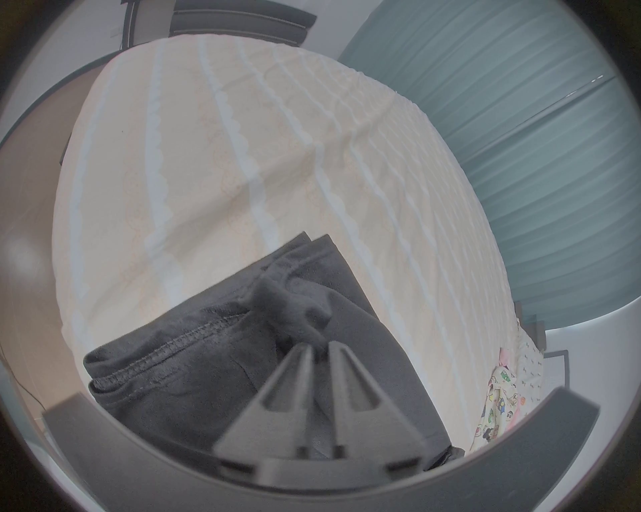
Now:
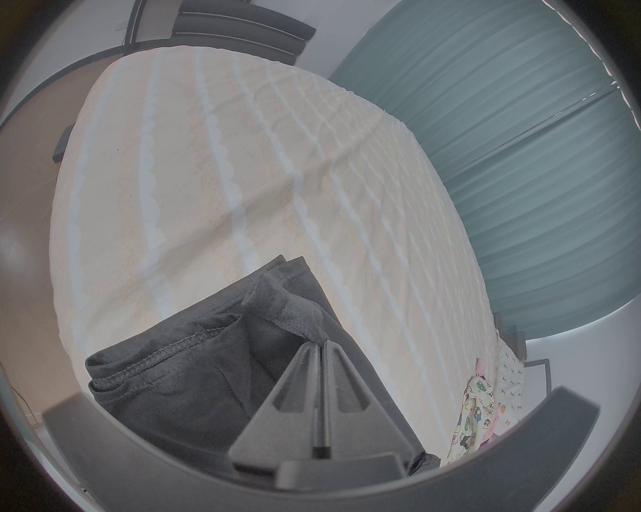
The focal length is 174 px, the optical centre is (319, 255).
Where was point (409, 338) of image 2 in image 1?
[440, 324]
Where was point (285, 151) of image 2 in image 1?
[302, 125]
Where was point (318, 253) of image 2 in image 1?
[346, 229]
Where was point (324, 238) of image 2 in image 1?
[350, 213]
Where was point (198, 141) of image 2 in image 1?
[208, 117]
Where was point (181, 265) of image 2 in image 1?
[192, 243]
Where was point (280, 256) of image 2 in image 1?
[303, 233]
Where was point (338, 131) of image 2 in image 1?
[353, 109]
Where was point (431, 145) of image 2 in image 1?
[445, 127]
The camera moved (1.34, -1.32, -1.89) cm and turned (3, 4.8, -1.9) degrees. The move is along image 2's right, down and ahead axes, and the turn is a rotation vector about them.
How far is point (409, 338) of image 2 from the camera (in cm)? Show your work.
Match in image 1: (440, 324)
Lens distortion: too large to triangulate
Estimated depth ≈ 23.6 cm
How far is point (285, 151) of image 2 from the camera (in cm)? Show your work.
Match in image 1: (302, 125)
Lens distortion: too large to triangulate
Estimated depth ≈ 20.8 cm
